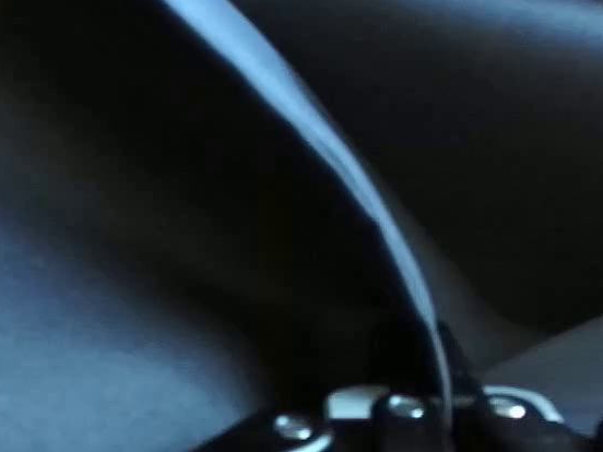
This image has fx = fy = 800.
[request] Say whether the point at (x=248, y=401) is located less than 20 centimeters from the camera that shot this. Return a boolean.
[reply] true
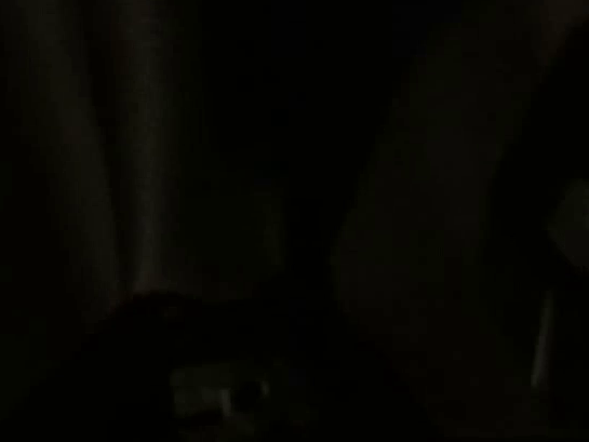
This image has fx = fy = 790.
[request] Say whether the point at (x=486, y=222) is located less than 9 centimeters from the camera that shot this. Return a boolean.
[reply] false
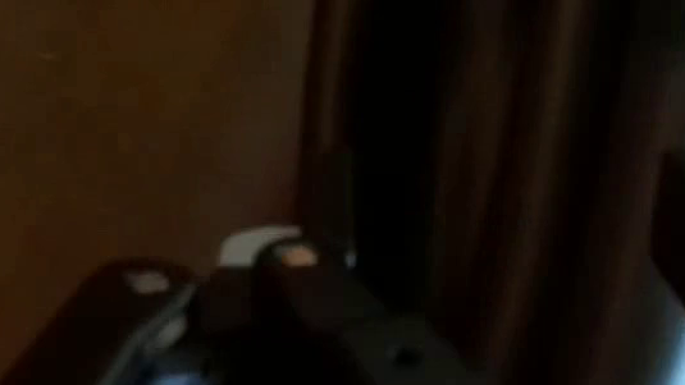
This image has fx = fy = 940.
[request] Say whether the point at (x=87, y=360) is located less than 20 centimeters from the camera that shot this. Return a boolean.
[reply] true
